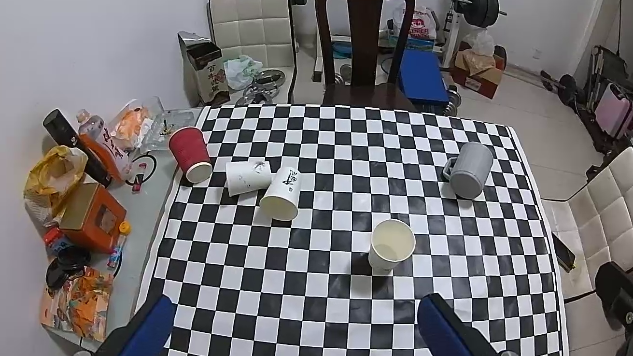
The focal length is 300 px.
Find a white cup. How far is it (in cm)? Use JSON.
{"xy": [245, 177], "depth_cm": 60.2}
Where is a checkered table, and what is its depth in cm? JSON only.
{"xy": [292, 340], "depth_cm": 48.1}
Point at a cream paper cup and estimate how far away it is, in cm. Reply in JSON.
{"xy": [391, 252], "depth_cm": 47.9}
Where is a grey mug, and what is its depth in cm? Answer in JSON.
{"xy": [469, 170], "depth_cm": 54.3}
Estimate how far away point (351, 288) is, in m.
0.524
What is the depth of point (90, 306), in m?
0.489
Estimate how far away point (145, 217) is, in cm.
64.3
